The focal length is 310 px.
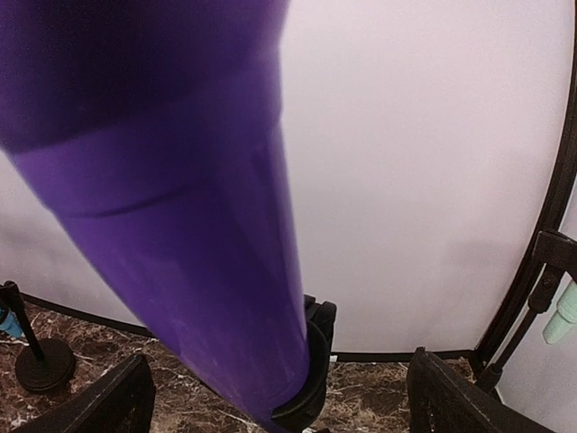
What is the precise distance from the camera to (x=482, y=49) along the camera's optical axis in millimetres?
293

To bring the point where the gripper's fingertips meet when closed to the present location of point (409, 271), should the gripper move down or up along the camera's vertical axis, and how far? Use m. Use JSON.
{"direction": "down", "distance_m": 0.028}

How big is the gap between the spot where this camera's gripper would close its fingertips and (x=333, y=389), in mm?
387

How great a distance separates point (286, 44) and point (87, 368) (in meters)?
0.542

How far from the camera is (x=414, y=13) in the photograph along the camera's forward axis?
286mm

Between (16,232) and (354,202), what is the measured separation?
2.018 feet

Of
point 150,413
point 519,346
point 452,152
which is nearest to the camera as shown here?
point 150,413

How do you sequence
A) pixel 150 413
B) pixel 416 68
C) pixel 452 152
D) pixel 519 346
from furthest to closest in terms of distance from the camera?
pixel 519 346 → pixel 452 152 → pixel 416 68 → pixel 150 413

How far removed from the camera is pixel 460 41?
29.3 centimetres

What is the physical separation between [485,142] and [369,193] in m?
0.179

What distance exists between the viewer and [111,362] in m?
0.408

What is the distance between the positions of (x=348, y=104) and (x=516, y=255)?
1.224ft

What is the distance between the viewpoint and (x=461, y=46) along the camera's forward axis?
0.296 metres

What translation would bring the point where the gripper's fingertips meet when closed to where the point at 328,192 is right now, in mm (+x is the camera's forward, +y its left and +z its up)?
(293, -61, 83)

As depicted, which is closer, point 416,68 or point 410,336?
point 416,68

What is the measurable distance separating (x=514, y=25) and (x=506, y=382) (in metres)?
0.587

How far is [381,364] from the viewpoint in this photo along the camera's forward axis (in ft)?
1.496

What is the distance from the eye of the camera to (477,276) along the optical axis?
16.74 inches

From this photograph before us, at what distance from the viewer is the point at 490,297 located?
0.441 meters

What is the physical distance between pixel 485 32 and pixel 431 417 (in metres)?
0.420

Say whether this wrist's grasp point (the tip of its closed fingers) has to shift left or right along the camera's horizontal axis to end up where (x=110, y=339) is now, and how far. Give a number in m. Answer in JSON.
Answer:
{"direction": "left", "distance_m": 0.292}

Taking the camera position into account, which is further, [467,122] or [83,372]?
[83,372]

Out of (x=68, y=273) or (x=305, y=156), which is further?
(x=68, y=273)

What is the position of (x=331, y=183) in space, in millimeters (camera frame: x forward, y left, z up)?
(382, -64, 42)

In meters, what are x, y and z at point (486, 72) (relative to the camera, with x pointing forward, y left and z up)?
(0.305, -0.264, 0.185)

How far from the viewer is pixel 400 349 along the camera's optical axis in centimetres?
49.3

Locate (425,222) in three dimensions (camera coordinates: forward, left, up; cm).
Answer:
(39.4, -20.0, -0.7)
